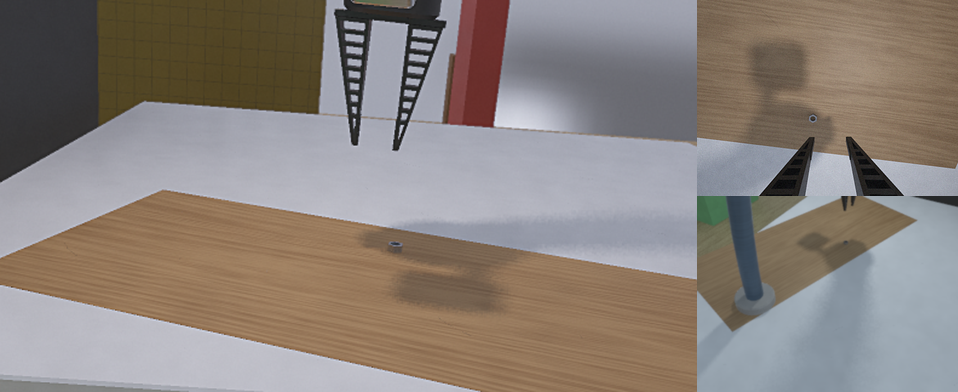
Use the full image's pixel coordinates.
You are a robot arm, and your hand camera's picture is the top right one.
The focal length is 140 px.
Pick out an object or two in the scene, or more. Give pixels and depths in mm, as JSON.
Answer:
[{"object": "nut", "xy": [812, 120], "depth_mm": 234}]

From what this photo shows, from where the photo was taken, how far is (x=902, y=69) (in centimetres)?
22.0

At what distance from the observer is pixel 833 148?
25.2cm

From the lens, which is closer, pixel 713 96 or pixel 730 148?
pixel 713 96

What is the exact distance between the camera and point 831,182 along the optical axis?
10.64 inches

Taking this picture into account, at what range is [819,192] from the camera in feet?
0.906

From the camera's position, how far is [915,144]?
0.253m

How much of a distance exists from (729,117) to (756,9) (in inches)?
6.87

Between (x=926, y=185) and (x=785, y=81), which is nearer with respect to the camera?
(x=785, y=81)

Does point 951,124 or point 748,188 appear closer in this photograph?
point 951,124

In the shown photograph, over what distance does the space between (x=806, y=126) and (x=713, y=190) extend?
0.228m

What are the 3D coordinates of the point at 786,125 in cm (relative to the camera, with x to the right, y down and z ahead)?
(-7.1, 4.7, 23.9)

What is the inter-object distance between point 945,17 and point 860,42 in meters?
0.127

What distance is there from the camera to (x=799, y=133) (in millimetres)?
244

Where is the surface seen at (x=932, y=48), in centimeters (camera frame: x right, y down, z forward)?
(16.1, -7.6, 21.3)

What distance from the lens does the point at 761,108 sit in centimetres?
23.2

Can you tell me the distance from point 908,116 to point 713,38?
0.332 m

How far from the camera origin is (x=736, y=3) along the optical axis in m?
0.194
